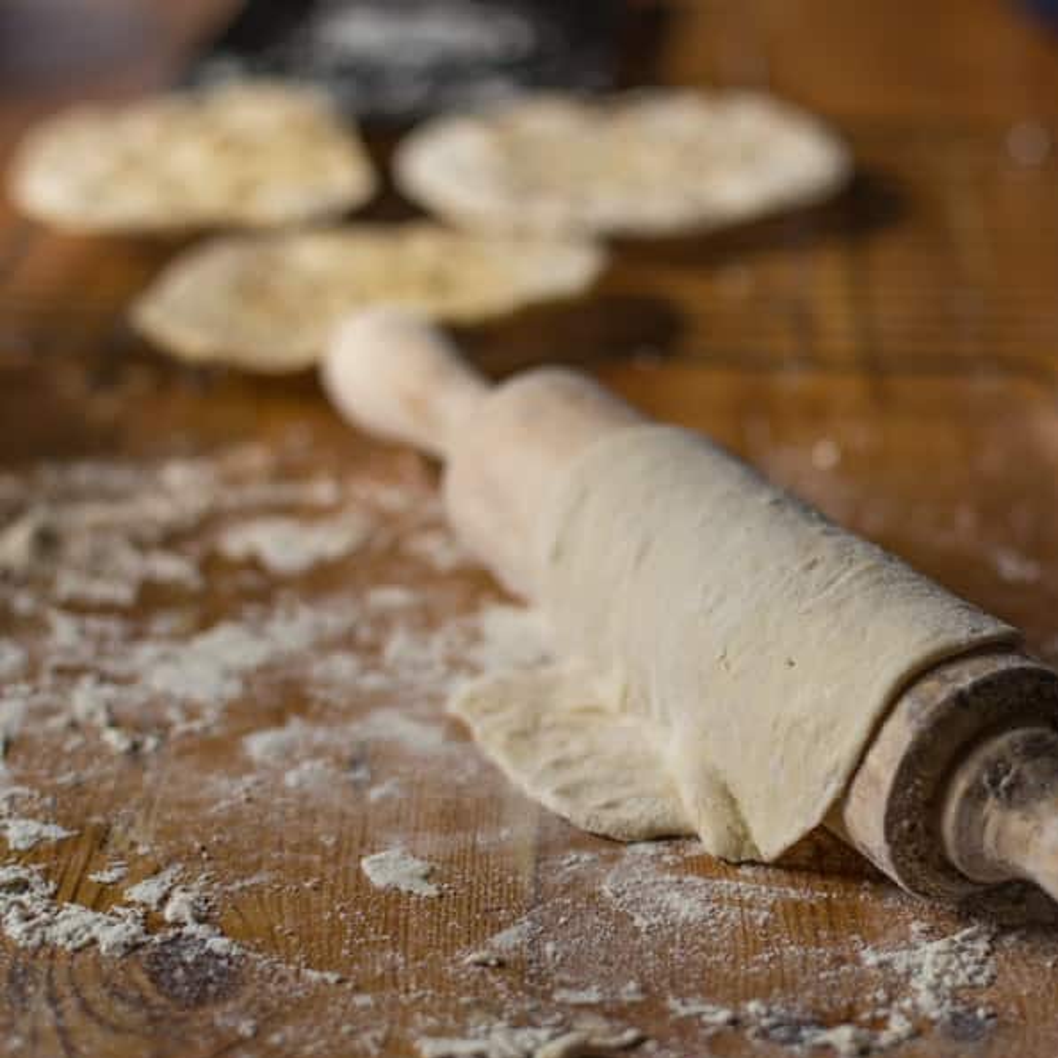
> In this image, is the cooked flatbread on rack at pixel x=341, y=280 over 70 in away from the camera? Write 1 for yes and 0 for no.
0
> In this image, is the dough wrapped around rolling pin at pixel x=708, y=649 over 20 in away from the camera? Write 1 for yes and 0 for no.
1
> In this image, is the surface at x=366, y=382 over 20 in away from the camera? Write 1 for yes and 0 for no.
1
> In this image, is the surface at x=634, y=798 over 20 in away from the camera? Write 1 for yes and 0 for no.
1
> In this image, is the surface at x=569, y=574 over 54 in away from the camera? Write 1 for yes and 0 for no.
0
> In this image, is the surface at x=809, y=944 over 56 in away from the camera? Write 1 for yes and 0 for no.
0
